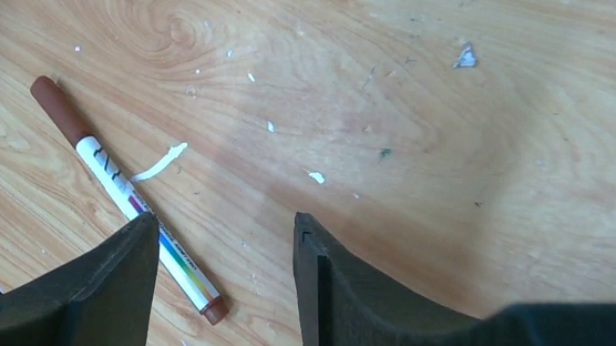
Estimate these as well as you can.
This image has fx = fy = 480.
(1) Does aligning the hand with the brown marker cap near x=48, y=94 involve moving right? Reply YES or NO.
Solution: NO
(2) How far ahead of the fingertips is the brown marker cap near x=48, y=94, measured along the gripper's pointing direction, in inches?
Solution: 3.4 in
